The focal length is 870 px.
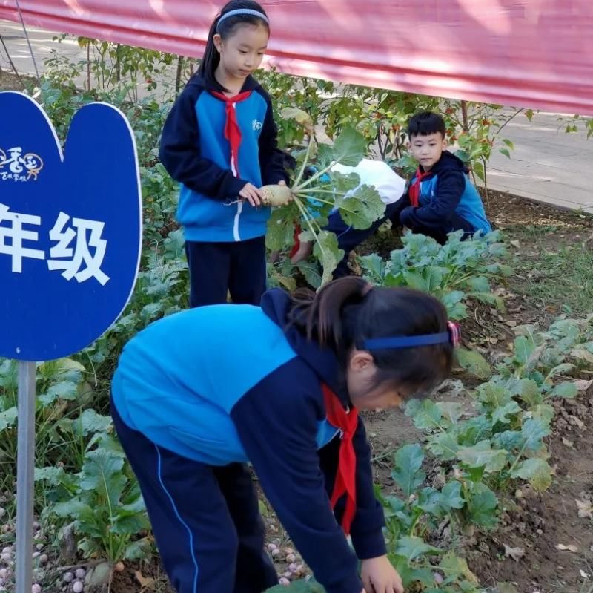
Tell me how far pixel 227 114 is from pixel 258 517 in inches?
59.2

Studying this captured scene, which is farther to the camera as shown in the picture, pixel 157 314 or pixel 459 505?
pixel 157 314

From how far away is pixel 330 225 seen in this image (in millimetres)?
4508

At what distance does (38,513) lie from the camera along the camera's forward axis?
2676 mm

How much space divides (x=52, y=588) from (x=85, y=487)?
301 mm

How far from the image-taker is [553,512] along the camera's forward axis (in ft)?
9.29

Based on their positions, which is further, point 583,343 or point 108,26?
point 108,26

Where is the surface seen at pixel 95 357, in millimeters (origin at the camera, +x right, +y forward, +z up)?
(-742, 3221, -224)

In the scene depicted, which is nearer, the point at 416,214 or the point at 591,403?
the point at 591,403

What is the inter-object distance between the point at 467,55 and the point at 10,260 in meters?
2.24

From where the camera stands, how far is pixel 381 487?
2.89 m

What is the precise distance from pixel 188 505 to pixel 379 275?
227cm

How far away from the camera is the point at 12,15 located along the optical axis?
17.3 feet

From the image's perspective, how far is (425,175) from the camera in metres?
4.82

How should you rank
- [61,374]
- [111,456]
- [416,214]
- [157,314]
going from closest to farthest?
[111,456], [61,374], [157,314], [416,214]

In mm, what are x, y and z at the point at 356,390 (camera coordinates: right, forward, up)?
(112, 1615, -173)

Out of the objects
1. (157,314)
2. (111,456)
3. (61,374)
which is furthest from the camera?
(157,314)

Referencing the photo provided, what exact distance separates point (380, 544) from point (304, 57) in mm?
2684

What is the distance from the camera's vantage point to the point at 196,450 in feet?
6.01

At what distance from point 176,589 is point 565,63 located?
228 cm

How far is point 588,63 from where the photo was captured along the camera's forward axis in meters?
3.10

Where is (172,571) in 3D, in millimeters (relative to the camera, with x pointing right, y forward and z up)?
(-273, 1921, -605)

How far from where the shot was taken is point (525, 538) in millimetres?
2693
